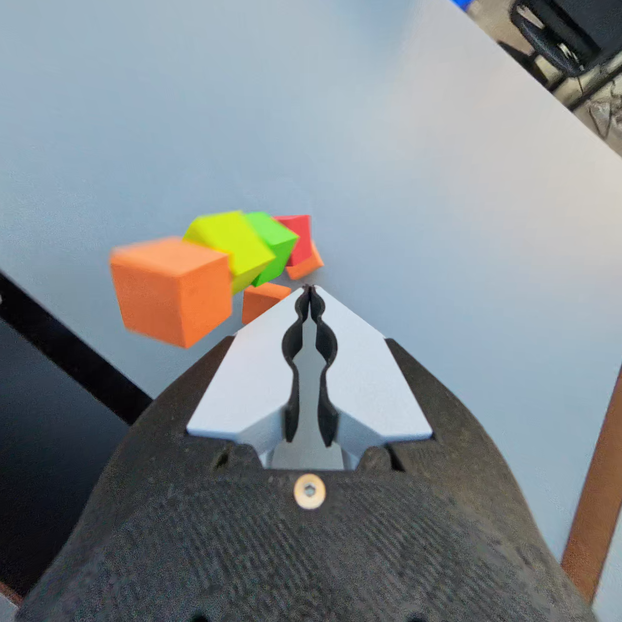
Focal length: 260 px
**Question:** Pick the farther one: the spot at (276, 460) or the spot at (607, 433).
**Answer:** spot at (607, 433)

**Question:** Find the distance between the spot at (572, 514) and the camera. (in millimetres)
**Answer:** 223

**Question:** distance from camera to the spot at (335, 141) (millimetres)?
**Answer:** 259

